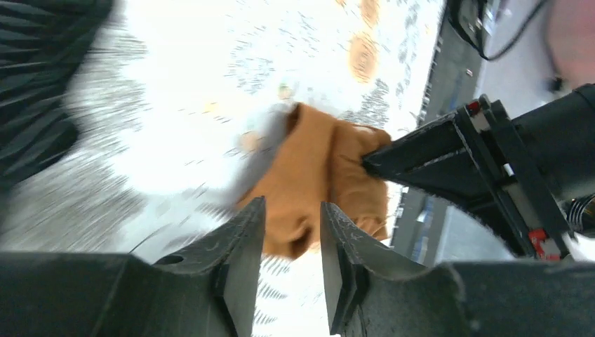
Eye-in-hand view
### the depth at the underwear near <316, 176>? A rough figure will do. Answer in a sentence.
I'd estimate 21 centimetres.

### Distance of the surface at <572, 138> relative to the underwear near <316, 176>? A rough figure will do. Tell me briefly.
Straight line: 14 centimetres.

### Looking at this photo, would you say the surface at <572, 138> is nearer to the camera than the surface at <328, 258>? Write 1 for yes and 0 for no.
0

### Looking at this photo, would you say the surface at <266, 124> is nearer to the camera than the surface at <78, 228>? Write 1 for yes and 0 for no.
0

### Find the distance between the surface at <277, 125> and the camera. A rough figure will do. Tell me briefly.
About 21 centimetres from the camera.

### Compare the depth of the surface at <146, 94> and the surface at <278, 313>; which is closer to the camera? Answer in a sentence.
The surface at <146, 94> is closer.

